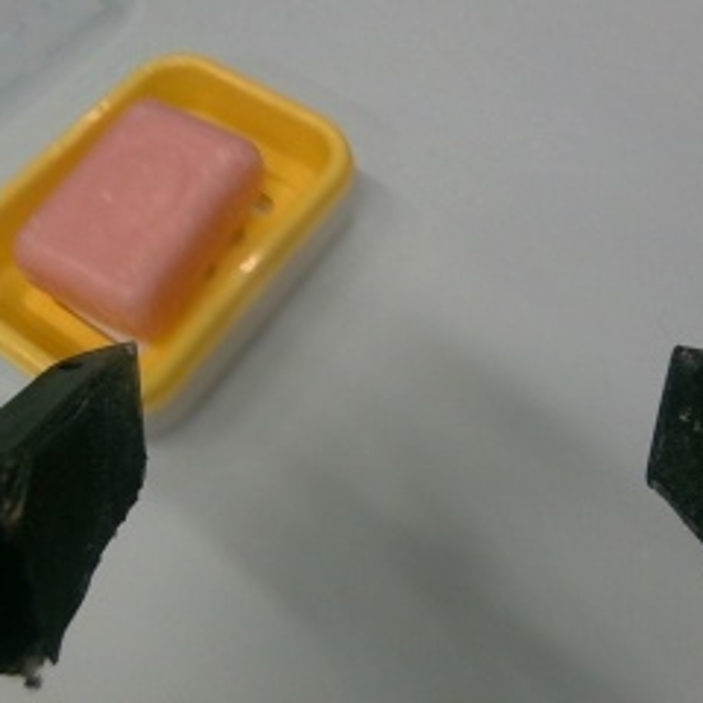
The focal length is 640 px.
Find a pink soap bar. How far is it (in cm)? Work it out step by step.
Position in the image: (133, 227)
Endpoints: (73, 308), (207, 123)
Apparent span = sqrt((207 - 73)^2 + (308 - 123)^2) = 228 px
True span: about 7.7 cm
Distance from the camera = focal length * true span / apparent span = 640 * 7.7 / 228 = 21.6 cm
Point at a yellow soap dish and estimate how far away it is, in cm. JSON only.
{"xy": [300, 212], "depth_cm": 20.8}
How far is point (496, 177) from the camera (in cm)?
26.0
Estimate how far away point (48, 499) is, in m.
0.067
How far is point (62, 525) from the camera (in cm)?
7.0
